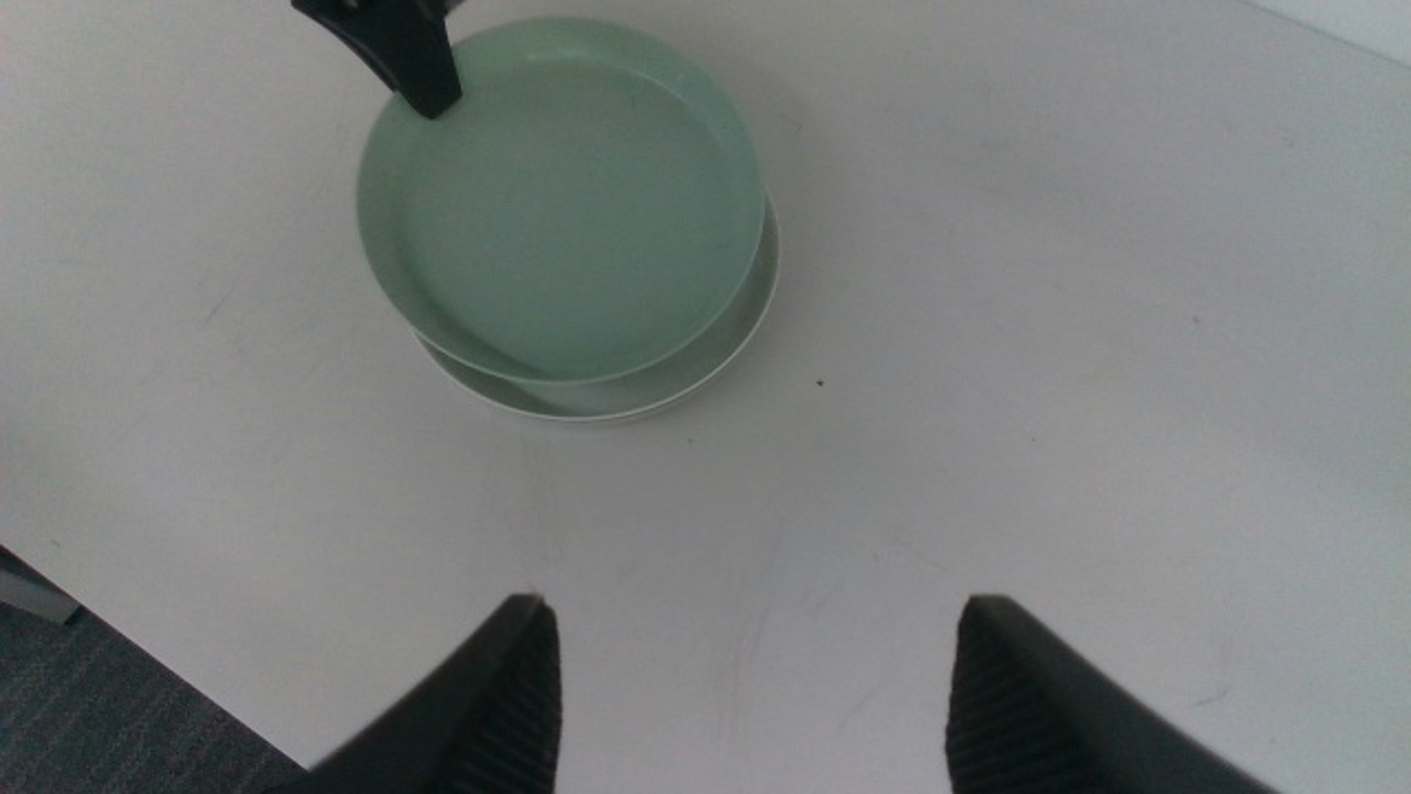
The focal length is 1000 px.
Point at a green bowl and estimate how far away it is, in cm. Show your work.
Pixel: (561, 206)
Edge pixels: (416, 329), (709, 77)
Apparent size = √((709 - 416)² + (329 - 77)²) = 386 px
Actual size ≈ 19.2 cm
Distance = focal length · actual size / apparent size = 1000 · 19.2 / 386 = 49.7 cm
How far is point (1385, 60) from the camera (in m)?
0.556
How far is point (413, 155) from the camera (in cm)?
47.5
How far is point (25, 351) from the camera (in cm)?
49.6
